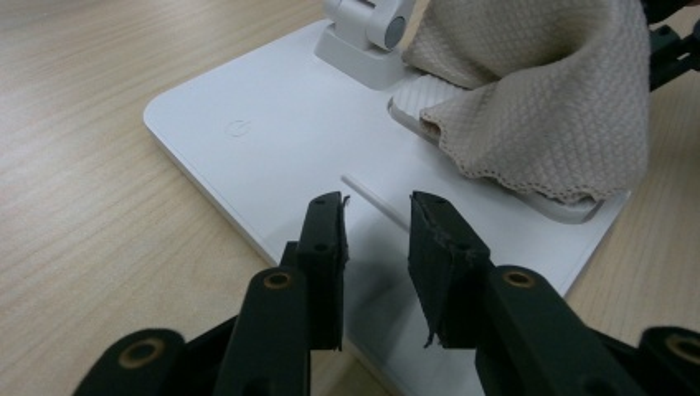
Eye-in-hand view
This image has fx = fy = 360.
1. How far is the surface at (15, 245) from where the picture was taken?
12.4 cm.
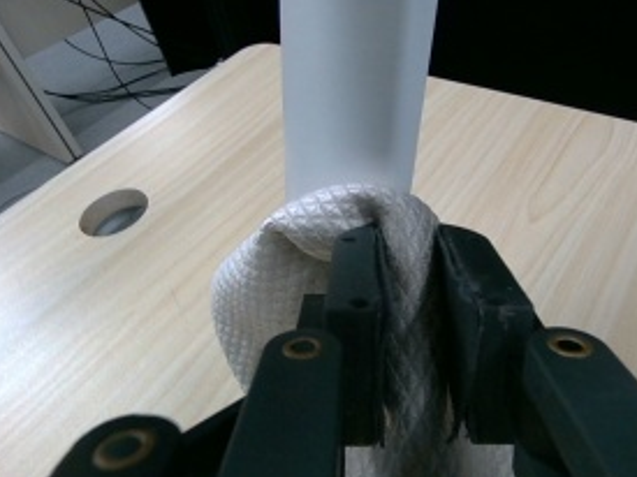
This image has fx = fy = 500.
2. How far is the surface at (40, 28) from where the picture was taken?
144.9 cm.
